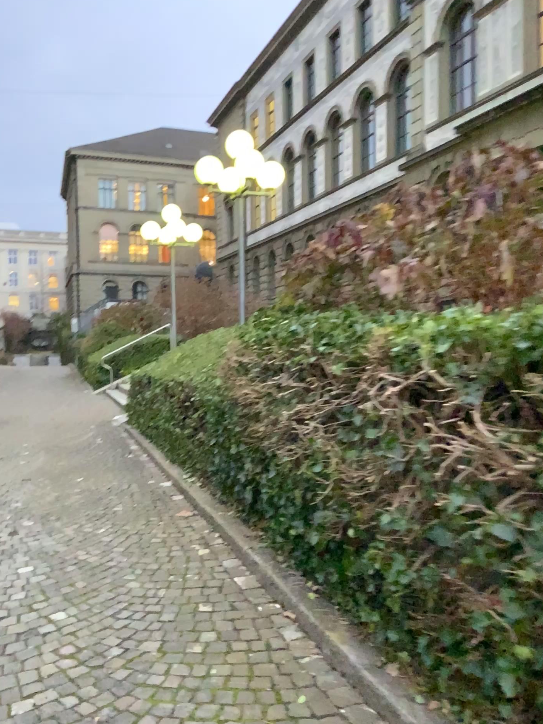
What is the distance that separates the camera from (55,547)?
430cm

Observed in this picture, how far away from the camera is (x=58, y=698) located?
2487mm

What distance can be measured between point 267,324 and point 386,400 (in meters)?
1.87

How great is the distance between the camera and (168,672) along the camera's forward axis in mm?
2681

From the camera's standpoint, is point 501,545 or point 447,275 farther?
point 447,275

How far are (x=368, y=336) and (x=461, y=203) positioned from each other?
3.74 ft

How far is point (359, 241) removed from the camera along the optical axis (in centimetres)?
387

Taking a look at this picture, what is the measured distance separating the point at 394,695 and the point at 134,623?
141 centimetres

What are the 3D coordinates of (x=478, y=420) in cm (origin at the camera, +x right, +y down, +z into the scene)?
(79, 22, 235)

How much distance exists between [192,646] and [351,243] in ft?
8.18

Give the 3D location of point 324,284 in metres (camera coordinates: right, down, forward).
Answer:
(0.39, -0.56, 4.42)

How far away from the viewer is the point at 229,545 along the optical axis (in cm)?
422

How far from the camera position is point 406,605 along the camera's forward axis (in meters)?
2.58

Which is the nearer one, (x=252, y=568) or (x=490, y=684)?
(x=490, y=684)

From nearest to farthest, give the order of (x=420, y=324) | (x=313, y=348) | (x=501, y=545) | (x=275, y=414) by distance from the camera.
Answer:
(x=501, y=545)
(x=420, y=324)
(x=313, y=348)
(x=275, y=414)

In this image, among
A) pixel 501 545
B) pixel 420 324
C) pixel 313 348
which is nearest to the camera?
pixel 501 545

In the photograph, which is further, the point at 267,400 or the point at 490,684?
the point at 267,400

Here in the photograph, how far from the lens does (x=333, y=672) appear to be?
2657 mm

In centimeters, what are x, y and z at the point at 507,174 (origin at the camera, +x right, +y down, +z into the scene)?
(140, -111, 364)

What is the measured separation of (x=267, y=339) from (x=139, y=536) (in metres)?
1.74

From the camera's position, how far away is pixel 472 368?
2300 millimetres

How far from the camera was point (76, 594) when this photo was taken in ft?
11.6

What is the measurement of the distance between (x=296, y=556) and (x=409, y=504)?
4.12ft
